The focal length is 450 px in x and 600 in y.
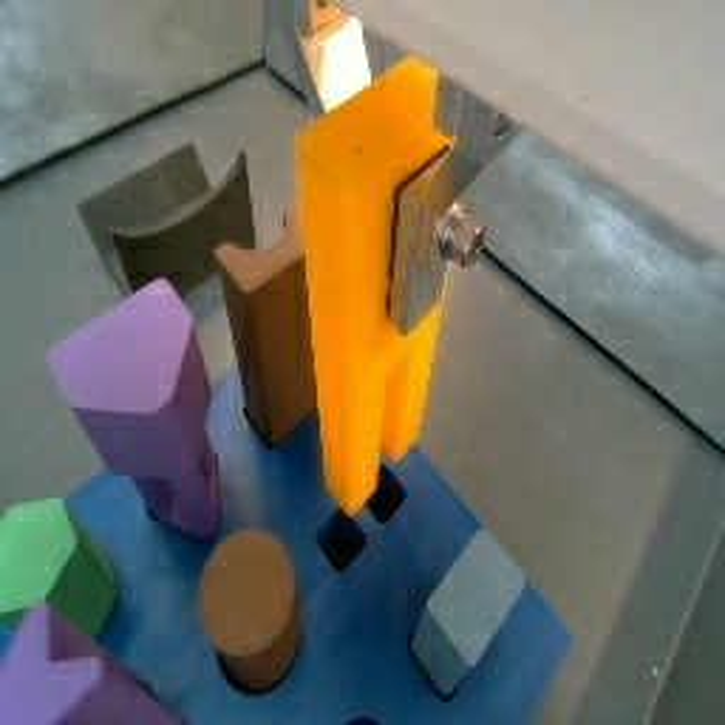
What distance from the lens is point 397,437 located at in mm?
220

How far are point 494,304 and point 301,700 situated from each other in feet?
0.992

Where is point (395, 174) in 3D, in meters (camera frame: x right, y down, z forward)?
(0.010, -0.035, 0.108)

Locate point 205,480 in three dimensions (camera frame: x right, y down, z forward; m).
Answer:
(-0.077, 0.045, 0.231)

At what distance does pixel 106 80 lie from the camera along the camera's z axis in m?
0.508

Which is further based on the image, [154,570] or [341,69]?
[154,570]

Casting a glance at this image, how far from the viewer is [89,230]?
15.95 inches

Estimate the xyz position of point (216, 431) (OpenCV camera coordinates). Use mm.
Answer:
(-87, 32, 281)

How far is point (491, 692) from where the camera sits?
21.7 centimetres

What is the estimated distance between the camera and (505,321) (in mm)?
403

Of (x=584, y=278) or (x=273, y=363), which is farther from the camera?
(x=584, y=278)

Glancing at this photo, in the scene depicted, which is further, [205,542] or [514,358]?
[514,358]

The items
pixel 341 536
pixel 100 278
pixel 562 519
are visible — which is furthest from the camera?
pixel 100 278

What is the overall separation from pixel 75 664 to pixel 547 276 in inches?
15.96

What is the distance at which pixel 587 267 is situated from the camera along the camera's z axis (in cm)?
39.4

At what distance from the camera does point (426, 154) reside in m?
0.111

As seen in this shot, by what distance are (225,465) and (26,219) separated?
0.343 metres

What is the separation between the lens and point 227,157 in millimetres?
506

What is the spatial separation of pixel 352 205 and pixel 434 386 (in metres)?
0.272

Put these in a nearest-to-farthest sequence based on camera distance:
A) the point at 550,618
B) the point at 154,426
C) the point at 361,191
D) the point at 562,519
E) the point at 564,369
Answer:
the point at 361,191
the point at 154,426
the point at 550,618
the point at 562,519
the point at 564,369

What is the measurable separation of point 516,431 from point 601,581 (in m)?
0.096

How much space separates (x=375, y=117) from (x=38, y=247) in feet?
1.450

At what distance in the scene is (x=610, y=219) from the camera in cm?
38.8
